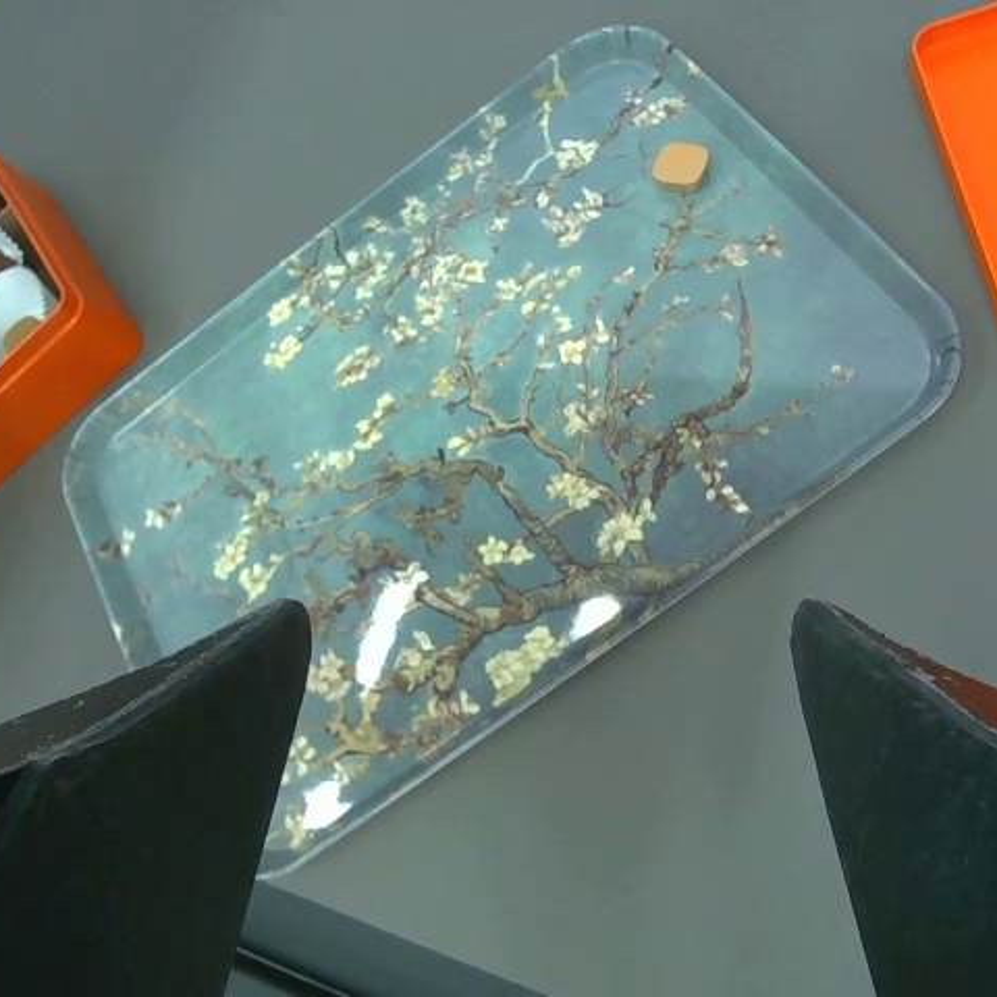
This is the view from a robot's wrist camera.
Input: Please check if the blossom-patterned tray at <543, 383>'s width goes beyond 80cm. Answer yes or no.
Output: no
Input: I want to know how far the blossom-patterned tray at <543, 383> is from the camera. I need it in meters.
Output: It's roughly 0.433m from the lens.
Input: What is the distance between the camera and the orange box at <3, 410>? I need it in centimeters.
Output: It's 49.4cm away.
